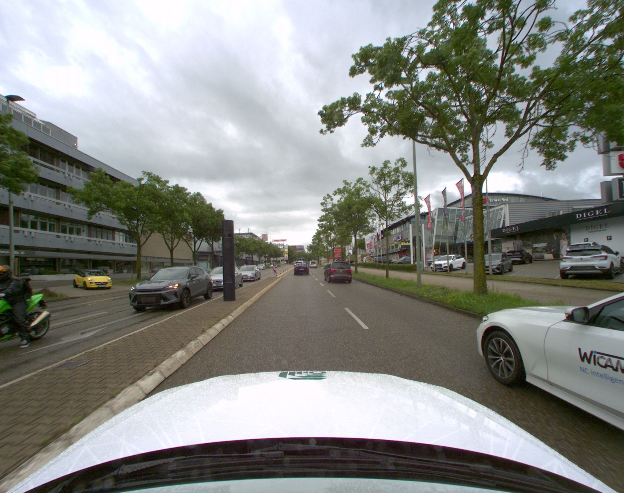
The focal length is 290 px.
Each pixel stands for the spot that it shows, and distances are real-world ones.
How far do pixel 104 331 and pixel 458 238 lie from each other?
55.5 metres

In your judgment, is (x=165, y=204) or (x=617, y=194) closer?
(x=617, y=194)

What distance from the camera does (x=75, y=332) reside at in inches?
255

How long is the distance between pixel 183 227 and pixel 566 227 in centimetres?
4171

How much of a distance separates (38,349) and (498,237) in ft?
149

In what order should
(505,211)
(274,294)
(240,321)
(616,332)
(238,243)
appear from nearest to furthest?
(616,332)
(240,321)
(274,294)
(505,211)
(238,243)

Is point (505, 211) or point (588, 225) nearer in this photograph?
point (588, 225)

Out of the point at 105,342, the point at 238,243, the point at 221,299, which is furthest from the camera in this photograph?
the point at 238,243

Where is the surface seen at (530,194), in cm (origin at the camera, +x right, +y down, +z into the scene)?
(5324, -1223, 7405)

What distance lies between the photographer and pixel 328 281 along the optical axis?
22571 mm

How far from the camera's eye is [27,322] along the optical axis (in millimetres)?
5527

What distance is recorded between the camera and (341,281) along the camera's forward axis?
22820mm

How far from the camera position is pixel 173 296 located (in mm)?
9384

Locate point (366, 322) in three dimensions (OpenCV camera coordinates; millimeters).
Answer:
(1362, 1887, 7236)

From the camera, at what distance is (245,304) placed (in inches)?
381

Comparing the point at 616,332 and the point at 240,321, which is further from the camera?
the point at 240,321

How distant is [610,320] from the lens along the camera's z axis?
2494mm

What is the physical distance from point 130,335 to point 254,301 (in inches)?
221

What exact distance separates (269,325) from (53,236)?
40.3 m

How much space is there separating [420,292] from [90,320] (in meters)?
12.2

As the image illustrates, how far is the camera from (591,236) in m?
27.4

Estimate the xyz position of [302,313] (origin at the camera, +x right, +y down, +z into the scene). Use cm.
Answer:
(-30, 198, 851)

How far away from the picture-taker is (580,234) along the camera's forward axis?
2844 centimetres
